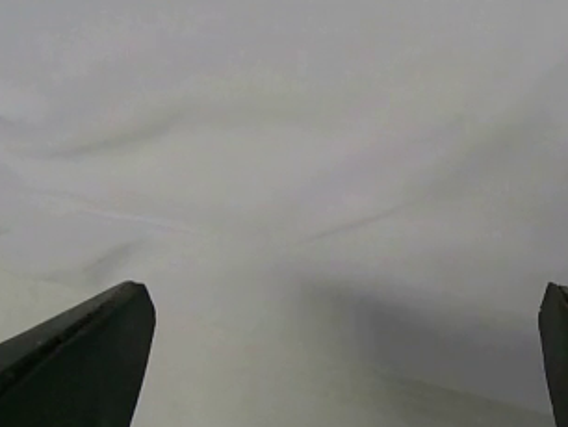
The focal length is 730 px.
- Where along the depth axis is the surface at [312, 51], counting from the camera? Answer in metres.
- 0.222 m.
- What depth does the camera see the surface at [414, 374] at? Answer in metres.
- 0.224 m.
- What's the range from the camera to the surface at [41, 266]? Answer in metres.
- 0.282 m.
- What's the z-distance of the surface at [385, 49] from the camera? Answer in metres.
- 0.212 m.
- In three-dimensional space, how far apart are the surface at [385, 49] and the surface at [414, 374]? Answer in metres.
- 0.100 m.
